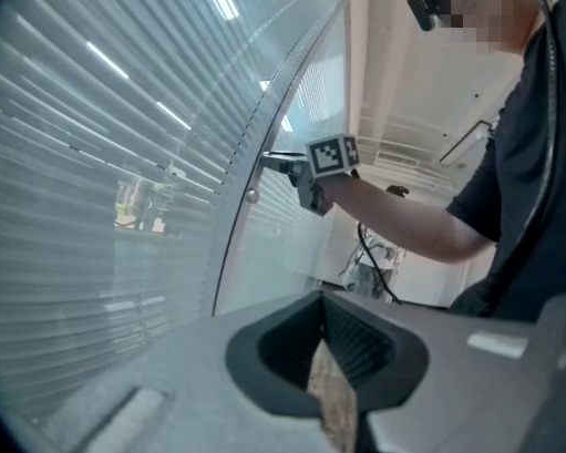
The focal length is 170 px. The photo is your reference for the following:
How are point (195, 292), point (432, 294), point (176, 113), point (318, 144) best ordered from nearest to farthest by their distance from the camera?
point (176, 113), point (318, 144), point (195, 292), point (432, 294)

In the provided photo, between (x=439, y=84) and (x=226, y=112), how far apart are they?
9.427 ft

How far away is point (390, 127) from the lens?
2.41 meters

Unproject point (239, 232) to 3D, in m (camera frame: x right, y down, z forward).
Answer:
(-0.101, 0.013, 0.392)

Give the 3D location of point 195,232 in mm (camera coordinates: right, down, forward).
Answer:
(-162, 12, 300)

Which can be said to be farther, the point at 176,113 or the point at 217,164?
the point at 217,164

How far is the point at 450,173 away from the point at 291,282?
4154mm

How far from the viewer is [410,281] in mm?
2740

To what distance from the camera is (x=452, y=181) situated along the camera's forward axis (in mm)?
2467

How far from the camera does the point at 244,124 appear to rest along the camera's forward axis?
1.052 feet

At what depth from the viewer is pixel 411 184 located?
2.91 m

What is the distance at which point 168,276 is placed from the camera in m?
0.26

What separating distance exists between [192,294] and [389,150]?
4134 millimetres

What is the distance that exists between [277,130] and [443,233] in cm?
44.8

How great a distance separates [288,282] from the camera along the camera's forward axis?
98.5 cm

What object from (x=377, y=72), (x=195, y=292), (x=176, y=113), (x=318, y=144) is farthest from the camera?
(x=377, y=72)

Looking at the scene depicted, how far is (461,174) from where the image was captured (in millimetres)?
2333

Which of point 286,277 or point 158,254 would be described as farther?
point 286,277

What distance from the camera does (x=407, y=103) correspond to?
175.0 cm

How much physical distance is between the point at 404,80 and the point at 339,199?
107.30 inches

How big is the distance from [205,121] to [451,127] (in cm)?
354.6

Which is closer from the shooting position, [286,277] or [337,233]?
[286,277]

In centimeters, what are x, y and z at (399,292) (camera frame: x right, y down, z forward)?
(229.7, 142.6, 281.3)
